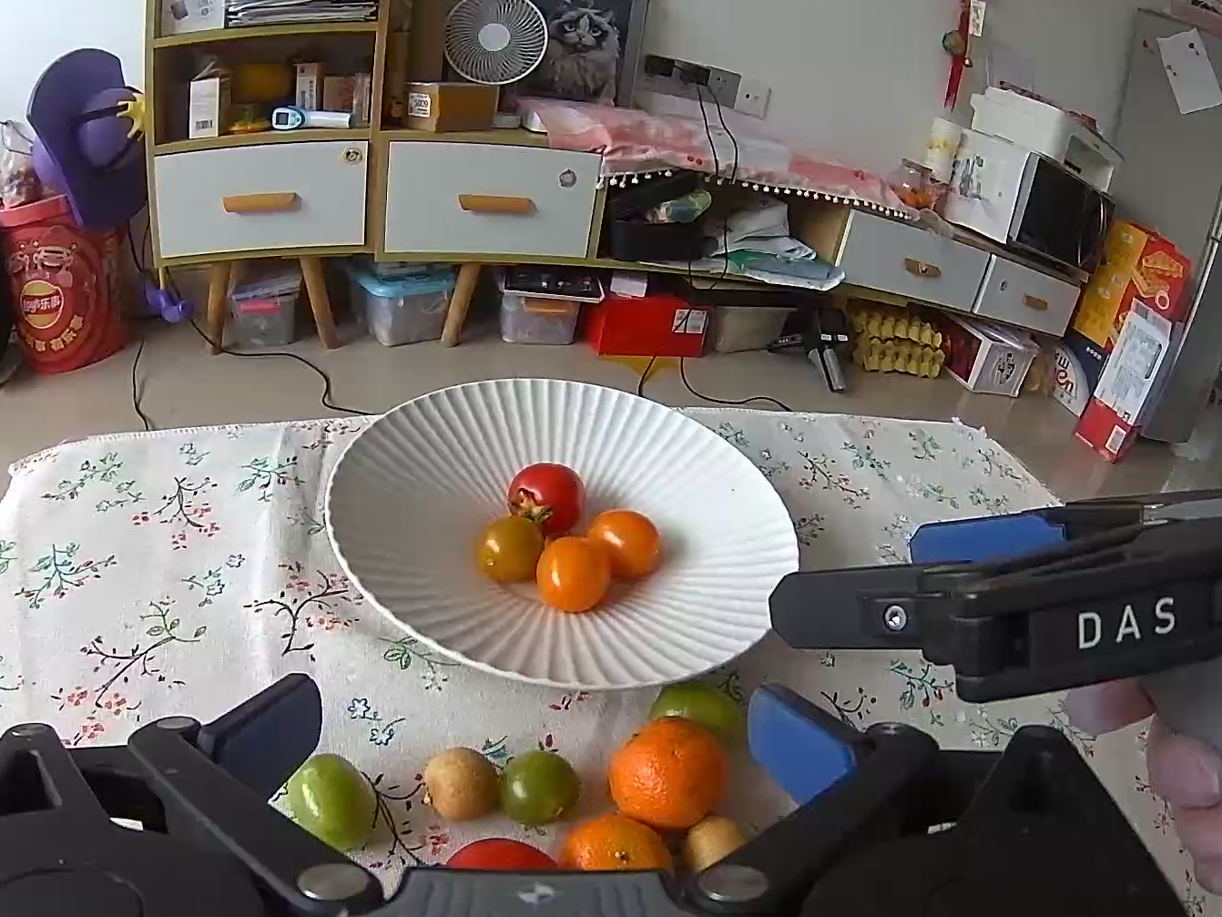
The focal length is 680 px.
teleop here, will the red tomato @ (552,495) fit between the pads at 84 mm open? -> yes
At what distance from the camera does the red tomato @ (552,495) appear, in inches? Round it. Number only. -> 12
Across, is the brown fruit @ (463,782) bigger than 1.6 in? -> no
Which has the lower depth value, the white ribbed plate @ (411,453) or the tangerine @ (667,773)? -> tangerine
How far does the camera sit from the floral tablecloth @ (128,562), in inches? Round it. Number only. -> 11
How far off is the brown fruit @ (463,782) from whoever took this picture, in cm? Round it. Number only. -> 21
